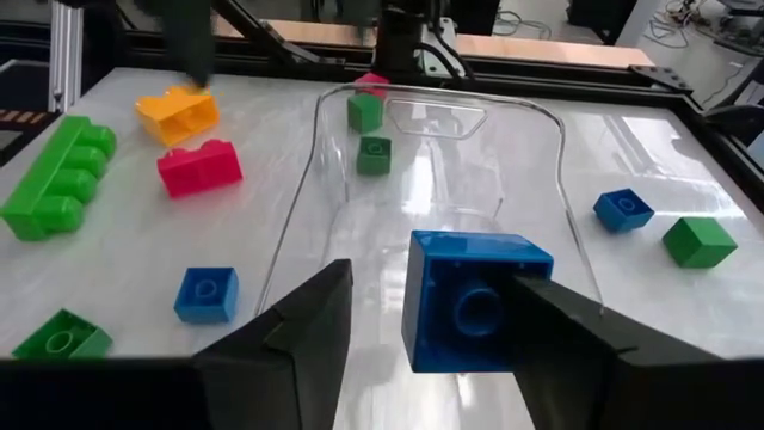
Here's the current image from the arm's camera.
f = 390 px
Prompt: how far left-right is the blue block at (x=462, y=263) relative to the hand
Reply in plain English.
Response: The side offset from the fingertips to the blue block at (x=462, y=263) works out to 0.8 centimetres right.

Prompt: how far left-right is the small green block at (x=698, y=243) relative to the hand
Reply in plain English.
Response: The side offset from the fingertips to the small green block at (x=698, y=243) works out to 23.8 centimetres right.

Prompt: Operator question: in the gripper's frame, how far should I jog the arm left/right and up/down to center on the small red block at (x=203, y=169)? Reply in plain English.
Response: In the gripper's own frame, pointing the fingers straight at the small red block at (x=203, y=169) calls for a shift of 16.9 centimetres left and 2.4 centimetres down.

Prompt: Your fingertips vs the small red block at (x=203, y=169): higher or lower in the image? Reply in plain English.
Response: The fingertips are lower in the image.

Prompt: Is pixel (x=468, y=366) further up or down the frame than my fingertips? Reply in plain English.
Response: Pixel (x=468, y=366) is further down in the frame.

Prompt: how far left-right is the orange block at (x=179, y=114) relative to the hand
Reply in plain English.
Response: The side offset from the fingertips to the orange block at (x=179, y=114) works out to 21.8 centimetres left.

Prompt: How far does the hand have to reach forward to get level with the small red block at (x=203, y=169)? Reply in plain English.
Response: Along the gripper's pointing direction, the small red block at (x=203, y=169) lies ahead of the fingertips by 23.4 centimetres.

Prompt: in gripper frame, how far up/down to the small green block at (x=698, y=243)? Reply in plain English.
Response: The TCP, moving up or down in gripper coordinates to center on the small green block at (x=698, y=243), needs to go 7.0 centimetres down.

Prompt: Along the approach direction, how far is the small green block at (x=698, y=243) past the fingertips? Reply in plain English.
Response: Along the tool axis, the small green block at (x=698, y=243) sits beyond the tool tip by 18.0 centimetres.

